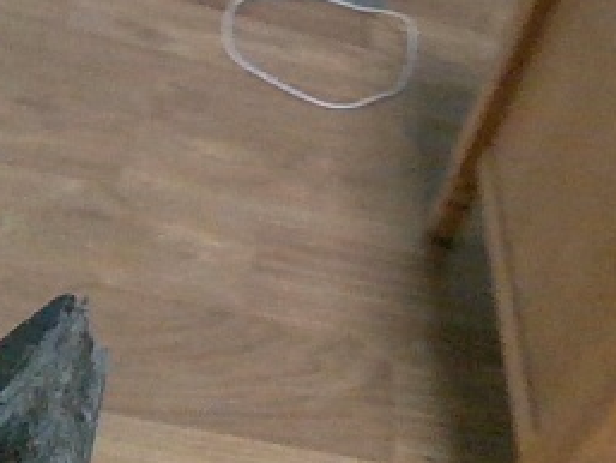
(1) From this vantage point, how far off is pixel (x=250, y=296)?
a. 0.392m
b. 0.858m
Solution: b. 0.858m
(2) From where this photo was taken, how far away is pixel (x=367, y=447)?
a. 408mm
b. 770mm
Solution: b. 770mm
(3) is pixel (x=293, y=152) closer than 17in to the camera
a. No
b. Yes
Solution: a. No
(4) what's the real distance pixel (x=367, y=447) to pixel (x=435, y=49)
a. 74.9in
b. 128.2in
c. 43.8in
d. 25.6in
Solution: d. 25.6in
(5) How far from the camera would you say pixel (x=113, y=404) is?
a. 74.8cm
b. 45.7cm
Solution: a. 74.8cm
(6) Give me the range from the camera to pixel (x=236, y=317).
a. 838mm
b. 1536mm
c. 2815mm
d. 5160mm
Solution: a. 838mm
